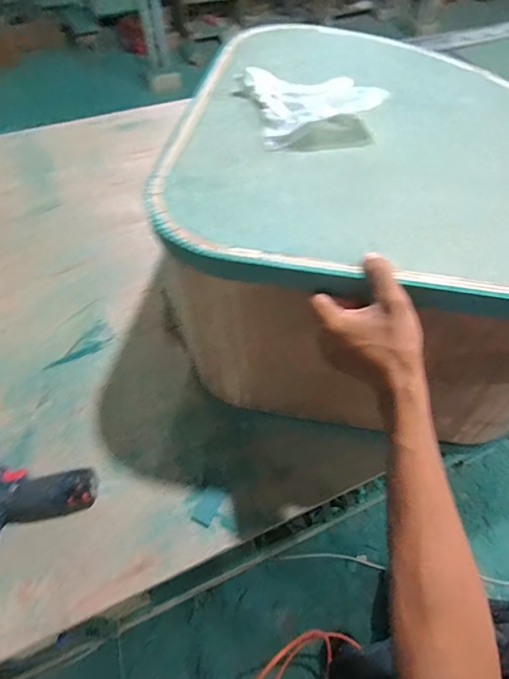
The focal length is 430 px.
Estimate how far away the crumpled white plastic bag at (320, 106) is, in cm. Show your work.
Endpoints: (236, 78), (389, 94)
Real span ≈ 19.8 cm
Span in pixels = √((389 - 236)² + (94 - 78)²) = 154 px
Distance from the camera = focal length × real span / span in pixels = 430 × 19.8 / 154 = 55.3 cm
